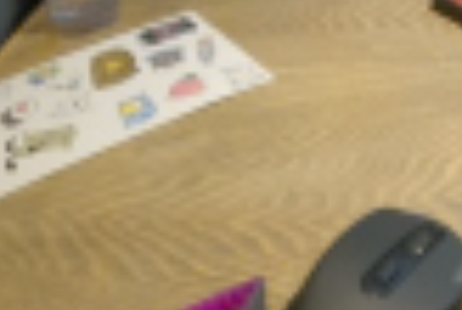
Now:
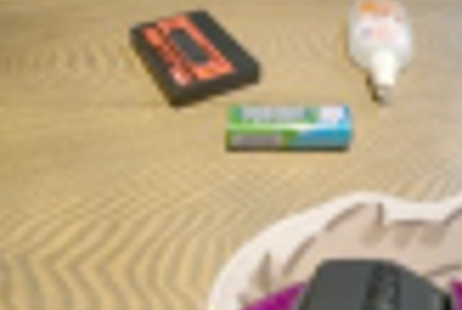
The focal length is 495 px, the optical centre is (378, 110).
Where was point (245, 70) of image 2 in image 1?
out of view
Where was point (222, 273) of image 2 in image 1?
out of view
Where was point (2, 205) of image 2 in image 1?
[411, 149]
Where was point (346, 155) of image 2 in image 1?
out of view
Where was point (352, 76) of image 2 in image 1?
out of view
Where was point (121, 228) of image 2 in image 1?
out of view
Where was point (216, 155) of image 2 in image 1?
out of view
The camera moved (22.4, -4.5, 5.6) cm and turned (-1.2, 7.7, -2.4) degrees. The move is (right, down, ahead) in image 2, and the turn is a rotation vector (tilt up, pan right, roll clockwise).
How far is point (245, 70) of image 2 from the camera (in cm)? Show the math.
Same point in image 1: out of view, so can't triangulate
Estimated depth: about 38.7 cm
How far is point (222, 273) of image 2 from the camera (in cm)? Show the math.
Same point in image 1: out of view, so can't triangulate
Estimated depth: about 25.3 cm
